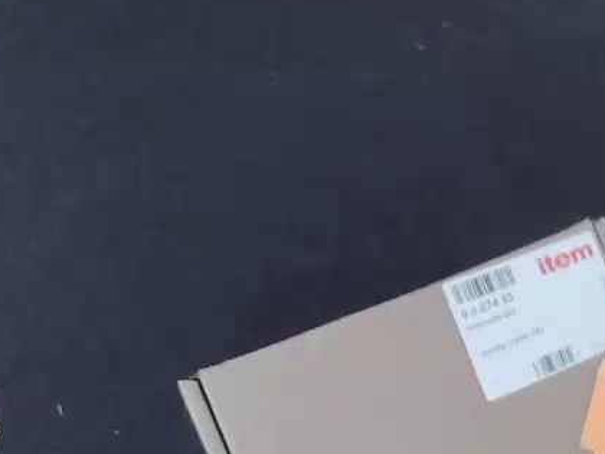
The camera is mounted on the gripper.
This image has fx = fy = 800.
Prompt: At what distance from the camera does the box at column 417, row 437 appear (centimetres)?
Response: ~26.2 cm

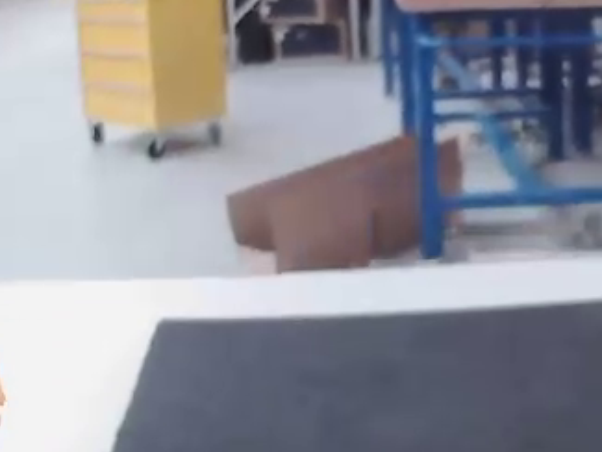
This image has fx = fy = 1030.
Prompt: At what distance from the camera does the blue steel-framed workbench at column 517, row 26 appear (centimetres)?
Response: ~303.5 cm

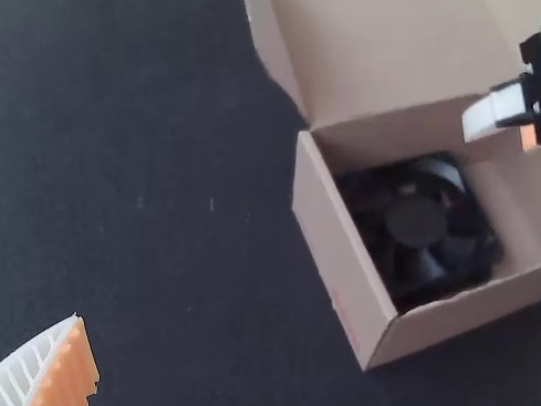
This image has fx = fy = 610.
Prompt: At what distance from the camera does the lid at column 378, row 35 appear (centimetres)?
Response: ~38.1 cm

